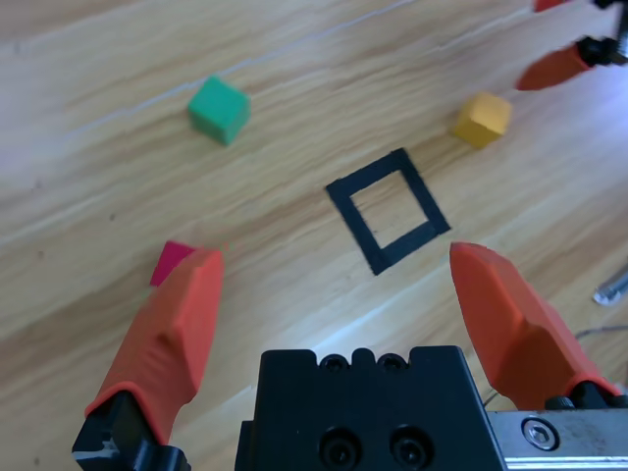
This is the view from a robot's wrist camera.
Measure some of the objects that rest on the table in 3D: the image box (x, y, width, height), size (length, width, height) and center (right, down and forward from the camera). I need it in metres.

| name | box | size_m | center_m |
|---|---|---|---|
| green cube | [188, 76, 62, 69] | [0.046, 0.045, 0.040] | [-0.087, -0.111, 0.363] |
| yellow cube | [452, 92, 60, 56] | [0.047, 0.043, 0.038] | [0.177, -0.123, 0.418] |

